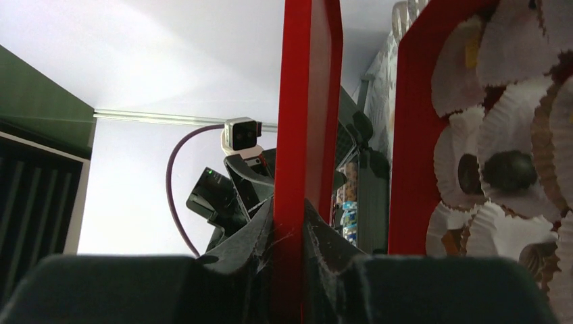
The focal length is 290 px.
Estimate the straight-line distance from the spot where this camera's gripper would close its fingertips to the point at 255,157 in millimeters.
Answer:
270

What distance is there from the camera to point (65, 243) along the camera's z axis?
6.882ft

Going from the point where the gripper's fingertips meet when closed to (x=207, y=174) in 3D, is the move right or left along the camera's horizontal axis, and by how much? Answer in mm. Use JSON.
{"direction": "left", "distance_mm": 122}

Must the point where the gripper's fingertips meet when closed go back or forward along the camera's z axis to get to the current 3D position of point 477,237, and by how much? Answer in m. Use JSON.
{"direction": "forward", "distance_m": 0.067}

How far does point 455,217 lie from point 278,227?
0.692 feet

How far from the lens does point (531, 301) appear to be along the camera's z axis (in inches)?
1.20

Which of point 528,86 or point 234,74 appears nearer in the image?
point 528,86

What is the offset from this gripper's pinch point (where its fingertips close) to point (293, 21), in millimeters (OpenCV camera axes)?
(3, -78, -28)

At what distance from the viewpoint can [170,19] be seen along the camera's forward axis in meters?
0.56

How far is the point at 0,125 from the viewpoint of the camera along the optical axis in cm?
169.3

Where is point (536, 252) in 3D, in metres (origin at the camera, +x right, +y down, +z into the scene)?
(0.144, 0.051, 0.168)

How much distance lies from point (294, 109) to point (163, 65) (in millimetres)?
739

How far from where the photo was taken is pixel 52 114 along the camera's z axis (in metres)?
1.58

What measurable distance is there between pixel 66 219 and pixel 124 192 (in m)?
1.46

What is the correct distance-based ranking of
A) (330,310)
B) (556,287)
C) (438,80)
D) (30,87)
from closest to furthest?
(330,310) → (556,287) → (438,80) → (30,87)

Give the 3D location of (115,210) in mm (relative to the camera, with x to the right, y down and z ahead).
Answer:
(-632, 163, 1056)

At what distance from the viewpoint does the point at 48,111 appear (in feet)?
5.18

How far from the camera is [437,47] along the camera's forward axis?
28.7 cm

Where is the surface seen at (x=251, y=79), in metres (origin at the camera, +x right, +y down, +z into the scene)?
(-0.104, -0.233, 0.796)

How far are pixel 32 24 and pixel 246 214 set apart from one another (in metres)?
0.64

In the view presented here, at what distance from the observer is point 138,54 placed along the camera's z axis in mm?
693

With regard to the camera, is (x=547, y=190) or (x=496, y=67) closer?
(x=547, y=190)

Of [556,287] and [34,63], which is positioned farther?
[34,63]

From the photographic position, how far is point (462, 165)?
24.9 cm

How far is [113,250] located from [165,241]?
0.601 ft

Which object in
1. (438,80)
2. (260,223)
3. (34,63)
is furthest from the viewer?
(34,63)

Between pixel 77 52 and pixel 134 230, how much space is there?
62.0 cm
